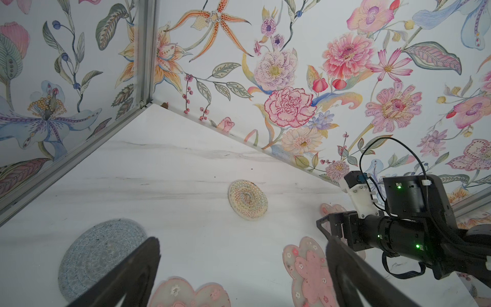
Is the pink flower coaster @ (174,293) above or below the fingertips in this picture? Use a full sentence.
In the picture, the pink flower coaster @ (174,293) is below the fingertips.

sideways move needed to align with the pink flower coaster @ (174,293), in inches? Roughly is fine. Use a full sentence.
I need to move sideways to line up with the pink flower coaster @ (174,293), and the move is 4 inches left.

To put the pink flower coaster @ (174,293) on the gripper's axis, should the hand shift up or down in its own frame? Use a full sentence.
In the gripper frame, pointing straight at the pink flower coaster @ (174,293) requires the gripper to move down.

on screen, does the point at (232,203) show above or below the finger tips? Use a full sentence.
The point at (232,203) appears above the finger tips in the frame.

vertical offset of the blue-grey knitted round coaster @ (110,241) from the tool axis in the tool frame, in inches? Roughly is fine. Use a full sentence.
The TCP, moving up or down in the gripper's frame to center on the blue-grey knitted round coaster @ (110,241), needs to go 6 inches down.

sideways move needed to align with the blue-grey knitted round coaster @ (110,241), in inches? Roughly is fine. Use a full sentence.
I need to move sideways to line up with the blue-grey knitted round coaster @ (110,241), and the move is 8 inches left.

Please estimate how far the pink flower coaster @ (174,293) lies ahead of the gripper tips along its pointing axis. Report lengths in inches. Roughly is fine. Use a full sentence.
Only counting the approach direction, the pink flower coaster @ (174,293) is forward of the fingertip plane by 3 inches.

